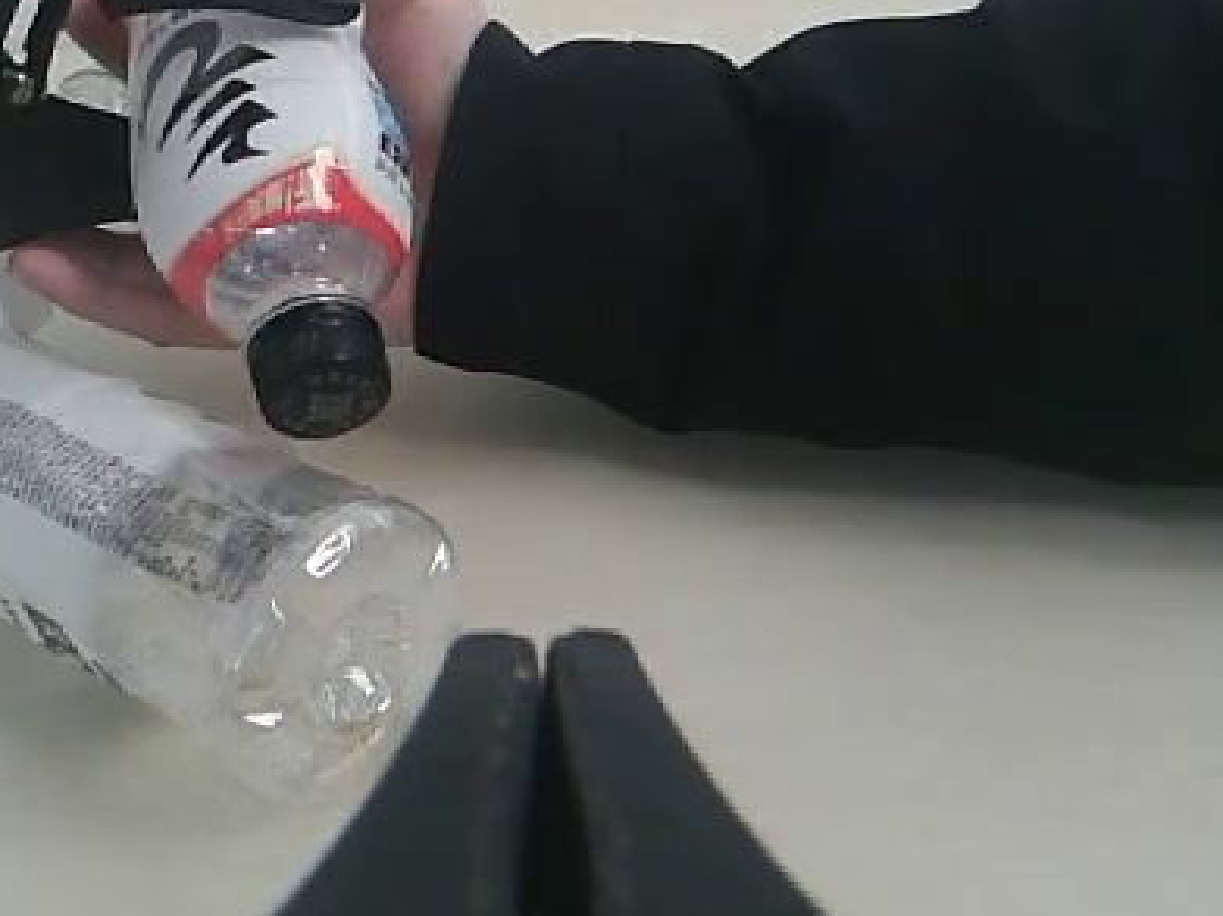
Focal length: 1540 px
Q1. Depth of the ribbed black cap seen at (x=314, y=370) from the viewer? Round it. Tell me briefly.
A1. The ribbed black cap seen at (x=314, y=370) appears at a camera distance of 28 centimetres.

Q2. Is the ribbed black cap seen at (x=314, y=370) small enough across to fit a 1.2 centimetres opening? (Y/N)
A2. N.

